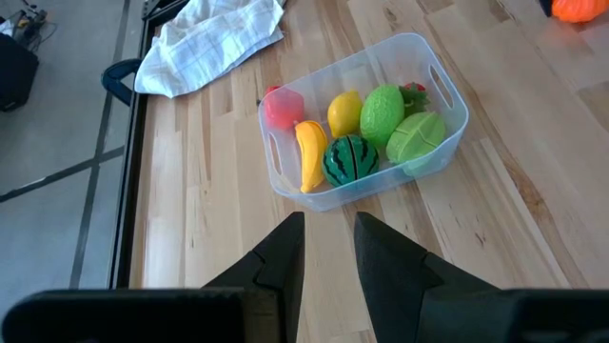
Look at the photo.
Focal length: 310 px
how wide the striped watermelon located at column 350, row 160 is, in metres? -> 0.061 metres
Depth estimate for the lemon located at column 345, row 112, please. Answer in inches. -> 14.1 inches
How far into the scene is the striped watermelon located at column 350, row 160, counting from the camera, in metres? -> 0.326 metres
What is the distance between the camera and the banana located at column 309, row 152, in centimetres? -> 35.3 centimetres
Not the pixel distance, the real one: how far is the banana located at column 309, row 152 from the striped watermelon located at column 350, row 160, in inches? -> 2.0 inches
